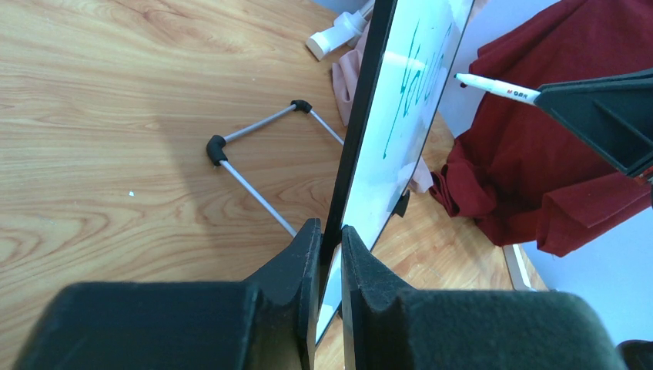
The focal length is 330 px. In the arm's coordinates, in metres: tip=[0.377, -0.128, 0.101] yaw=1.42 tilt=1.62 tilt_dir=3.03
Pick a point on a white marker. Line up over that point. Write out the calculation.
White marker: at (495, 86)
Spot straight below the gripper: (330, 229)
Gap right in the picture: about 0.100 m
Gap up in the picture: about 0.145 m
Picture right, in the arm's axes = (cos(yaw), sin(yaw)) = (cos(1.42), sin(1.42)) = (0.150, 0.989)
Picture up, in the arm's axes = (-sin(yaw), cos(yaw)) = (-0.989, 0.150)
Move = gap right * picture right + gap up * picture up = 0.100 * (0.150, 0.989) + 0.145 * (-0.989, 0.150) = (-0.128, 0.121) m
Target = tip + move = (0.377, -0.128) + (-0.128, 0.121) = (0.249, -0.007) m
Distance to move = sqrt((-0.128)^2 + 0.121^2) = 0.176 m
Lined up already (within 0.02 m)? 0.176 >= 0.02, so no
